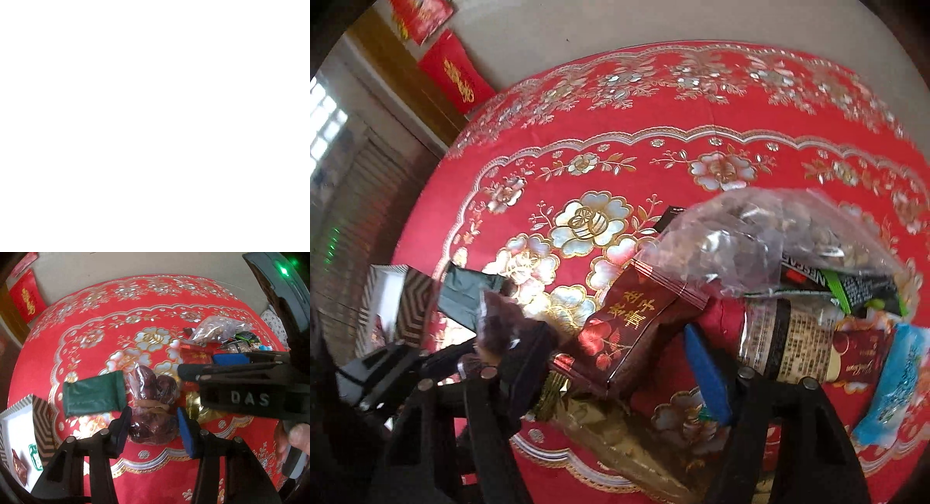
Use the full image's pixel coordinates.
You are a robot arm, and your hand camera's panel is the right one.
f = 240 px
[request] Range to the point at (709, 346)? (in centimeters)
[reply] 9.1 cm.
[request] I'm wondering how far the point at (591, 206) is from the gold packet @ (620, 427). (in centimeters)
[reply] 14.7 cm.
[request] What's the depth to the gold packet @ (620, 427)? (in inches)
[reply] 3.7 in.
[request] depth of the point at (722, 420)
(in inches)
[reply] 2.4 in.
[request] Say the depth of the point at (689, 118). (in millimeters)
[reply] 185 mm.
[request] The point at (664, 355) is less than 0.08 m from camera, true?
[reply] No.
